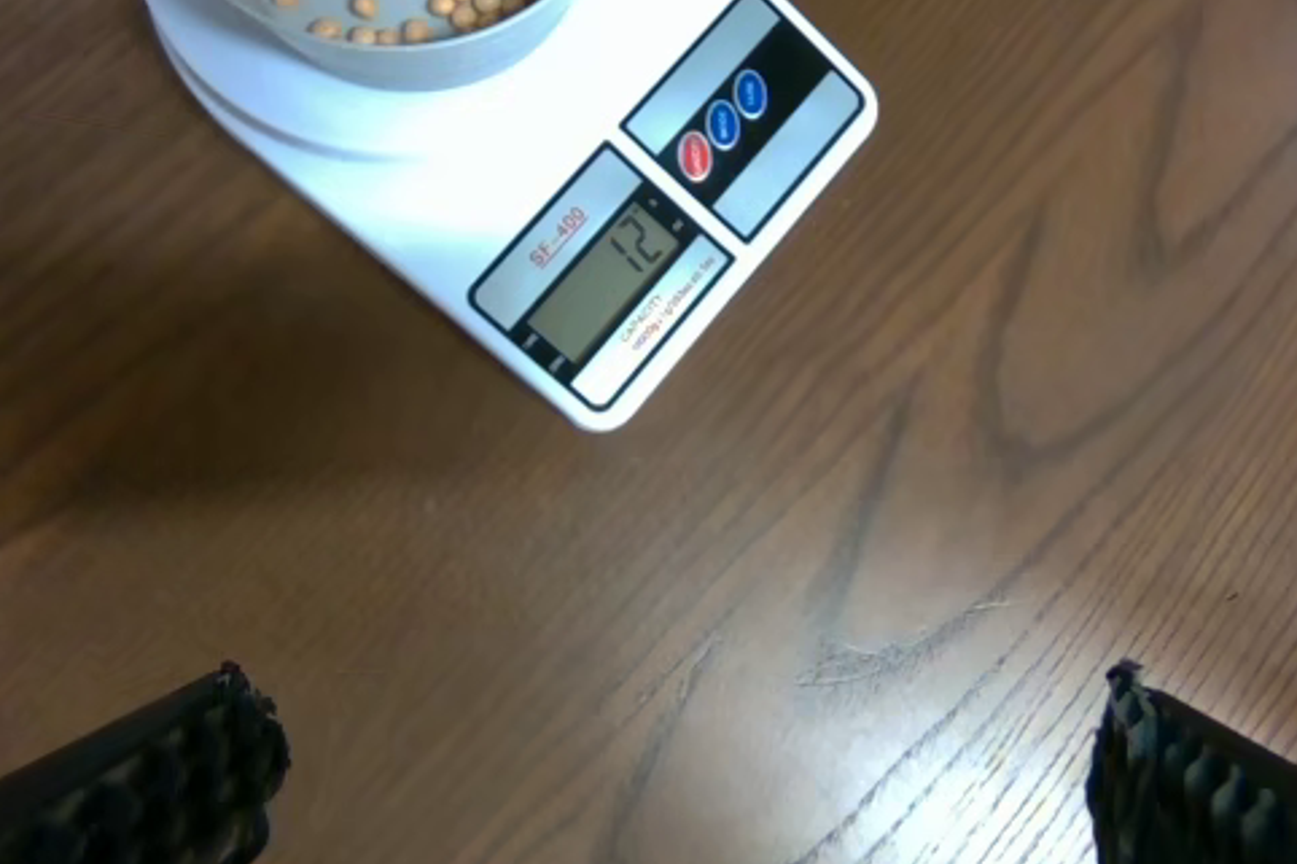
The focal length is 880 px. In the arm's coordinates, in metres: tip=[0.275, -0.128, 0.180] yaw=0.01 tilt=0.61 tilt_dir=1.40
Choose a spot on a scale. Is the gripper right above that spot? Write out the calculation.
Scale: at (574, 195)
Spot straight below the gripper: (614, 612)
Error right in the image ≈ -0.016 m
Error up in the image ≈ 0.128 m
Image right, in the arm's axes = (cos(yaw), sin(yaw)) = (cos(0.01), sin(0.01)) = (1.000, 0.010)
Image up, in the arm's axes = (-sin(yaw), cos(yaw)) = (-0.010, 1.000)
Move = error right × image right + error up × image up = -0.016 × (1.000, 0.010) + 0.128 × (-0.010, 1.000) = (-0.017, 0.128) m
Goal = tip + move = (0.275, -0.128) + (-0.017, 0.128) = (0.258, 0.000) m
Length of the move = √((-0.017)² + 0.128²) = 0.129 m
Lined up (within 0.02 m)? 0.129 ≥ 0.02, so no
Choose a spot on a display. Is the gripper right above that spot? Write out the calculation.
Display: at (617, 267)
Spot straight below the gripper: (614, 612)
Error right in the image ≈ -0.002 m
Error up in the image ≈ 0.107 m
Image right, in the arm's axes = (cos(yaw), sin(yaw)) = (cos(0.01), sin(0.01)) = (1.000, 0.010)
Image up, in the arm's axes = (-sin(yaw), cos(yaw)) = (-0.010, 1.000)
Move = error right × image right + error up × image up = -0.002 × (1.000, 0.010) + 0.107 × (-0.010, 1.000) = (-0.003, 0.107) m
Goal = tip + move = (0.275, -0.128) + (-0.003, 0.107) = (0.272, -0.021) m
Length of the move = √((-0.003)² + 0.107²) = 0.107 m
Lined up (within 0.02 m)? 0.107 ≥ 0.02, so no
